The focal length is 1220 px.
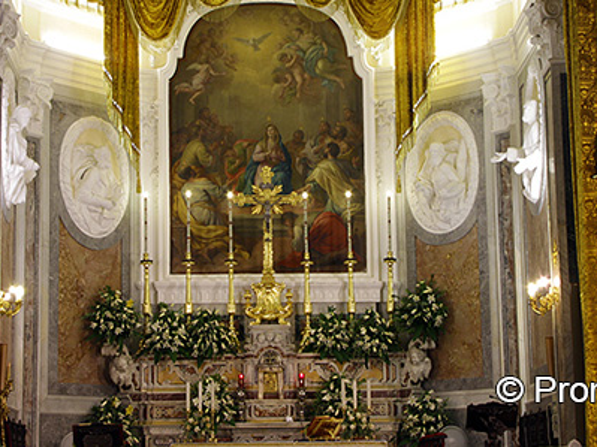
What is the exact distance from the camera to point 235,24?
17.5m

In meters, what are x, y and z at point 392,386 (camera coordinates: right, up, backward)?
(1.24, -2.14, -16.05)

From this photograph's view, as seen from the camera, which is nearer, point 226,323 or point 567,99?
point 567,99

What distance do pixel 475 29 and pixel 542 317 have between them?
15.4 ft

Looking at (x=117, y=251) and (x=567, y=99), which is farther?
(x=117, y=251)

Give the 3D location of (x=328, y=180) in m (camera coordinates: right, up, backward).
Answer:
(0.42, 0.61, -17.12)

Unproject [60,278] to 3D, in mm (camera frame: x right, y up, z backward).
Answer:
(-3070, -714, -15689)

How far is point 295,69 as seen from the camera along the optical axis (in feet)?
57.1

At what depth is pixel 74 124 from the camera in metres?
16.3

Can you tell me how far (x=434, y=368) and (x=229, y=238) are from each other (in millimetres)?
3290

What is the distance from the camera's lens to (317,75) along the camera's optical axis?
1738 centimetres

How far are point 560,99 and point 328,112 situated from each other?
486 centimetres

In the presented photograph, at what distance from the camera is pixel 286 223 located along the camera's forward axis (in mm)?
17015

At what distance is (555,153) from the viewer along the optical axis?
1292 cm

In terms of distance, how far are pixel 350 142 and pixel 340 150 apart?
18cm

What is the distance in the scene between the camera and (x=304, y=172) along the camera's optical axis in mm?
17128

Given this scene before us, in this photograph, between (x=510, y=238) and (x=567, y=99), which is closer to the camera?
(x=567, y=99)

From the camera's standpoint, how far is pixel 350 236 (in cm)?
1684

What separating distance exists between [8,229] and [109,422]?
2766 millimetres

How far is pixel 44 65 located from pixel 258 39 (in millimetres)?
3175

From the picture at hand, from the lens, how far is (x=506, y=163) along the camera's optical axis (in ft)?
51.6
